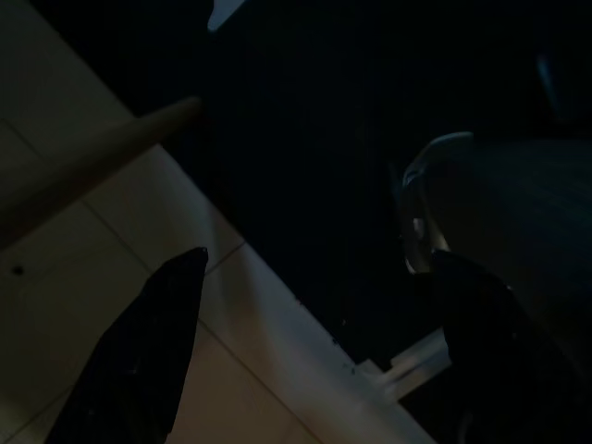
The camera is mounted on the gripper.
The camera is separated from the point at (457, 255) by 10.1 cm.
